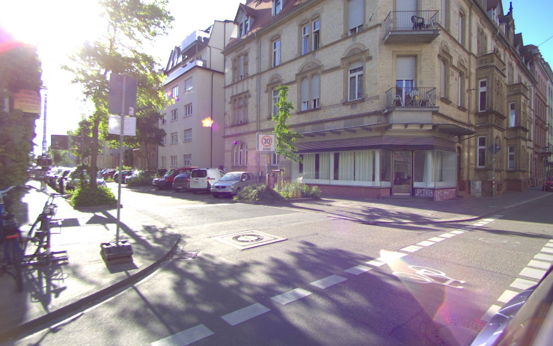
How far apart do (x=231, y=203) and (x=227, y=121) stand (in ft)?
51.6

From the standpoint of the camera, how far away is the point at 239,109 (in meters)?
25.8

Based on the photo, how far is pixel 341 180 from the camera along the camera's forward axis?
57.1 ft

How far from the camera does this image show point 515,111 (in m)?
26.0

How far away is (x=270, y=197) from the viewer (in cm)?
1315

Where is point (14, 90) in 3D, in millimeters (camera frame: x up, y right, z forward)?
(2532, -8304, 9046)

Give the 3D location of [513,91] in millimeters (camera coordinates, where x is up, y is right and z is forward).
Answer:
(6940, 20872, 25590)

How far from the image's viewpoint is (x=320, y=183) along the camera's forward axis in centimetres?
1840

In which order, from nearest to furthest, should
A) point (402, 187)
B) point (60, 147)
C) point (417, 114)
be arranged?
point (60, 147), point (417, 114), point (402, 187)

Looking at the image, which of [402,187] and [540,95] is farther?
[540,95]

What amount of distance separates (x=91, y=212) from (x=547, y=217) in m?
15.4

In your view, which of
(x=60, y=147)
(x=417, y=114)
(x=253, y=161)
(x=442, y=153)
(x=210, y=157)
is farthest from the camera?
(x=210, y=157)

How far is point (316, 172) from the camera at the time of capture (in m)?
20.8

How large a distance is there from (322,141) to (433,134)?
243 inches

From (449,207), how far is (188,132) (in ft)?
93.9

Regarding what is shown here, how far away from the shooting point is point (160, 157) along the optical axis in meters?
40.7

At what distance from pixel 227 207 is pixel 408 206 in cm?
756

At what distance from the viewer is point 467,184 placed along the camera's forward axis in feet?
60.8

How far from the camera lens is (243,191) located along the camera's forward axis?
1414 cm

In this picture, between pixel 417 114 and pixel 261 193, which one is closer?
pixel 261 193

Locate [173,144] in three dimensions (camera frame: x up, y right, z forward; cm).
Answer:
(354, -1330, 3702)

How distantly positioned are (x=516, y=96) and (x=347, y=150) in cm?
1972

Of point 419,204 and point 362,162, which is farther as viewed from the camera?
point 362,162
